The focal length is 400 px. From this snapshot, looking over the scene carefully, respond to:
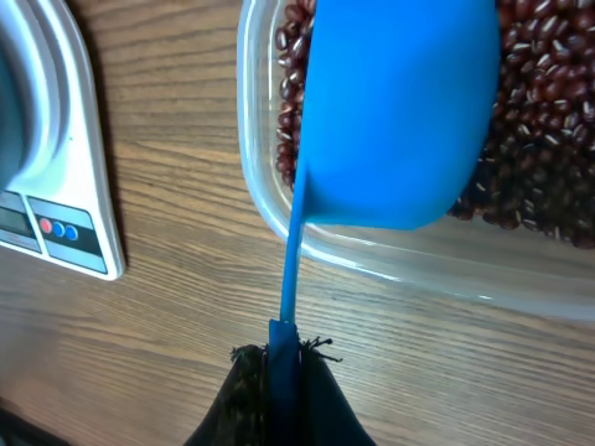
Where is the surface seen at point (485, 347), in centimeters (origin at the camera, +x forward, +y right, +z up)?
(21.8, 10.2, -6.7)

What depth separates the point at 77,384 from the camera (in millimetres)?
410

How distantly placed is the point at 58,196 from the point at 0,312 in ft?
0.776

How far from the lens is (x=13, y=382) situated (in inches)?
18.58

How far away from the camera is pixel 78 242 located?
11.79 inches

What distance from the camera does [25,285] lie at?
0.386m

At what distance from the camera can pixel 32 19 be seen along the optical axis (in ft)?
0.726

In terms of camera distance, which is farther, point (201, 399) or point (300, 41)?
point (201, 399)

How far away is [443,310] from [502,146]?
10.0 centimetres

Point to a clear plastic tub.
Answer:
(396, 266)

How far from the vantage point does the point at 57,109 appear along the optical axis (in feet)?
0.789

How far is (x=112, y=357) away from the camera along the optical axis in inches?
14.47

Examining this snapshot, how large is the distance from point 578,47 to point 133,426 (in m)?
0.449

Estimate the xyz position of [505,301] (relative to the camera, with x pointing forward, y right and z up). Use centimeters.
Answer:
(13.5, 7.0, -2.6)

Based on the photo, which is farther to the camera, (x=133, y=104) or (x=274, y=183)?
(x=133, y=104)

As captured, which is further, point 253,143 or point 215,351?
point 215,351

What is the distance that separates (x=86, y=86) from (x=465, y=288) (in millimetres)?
243

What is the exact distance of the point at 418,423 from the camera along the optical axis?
0.253 meters
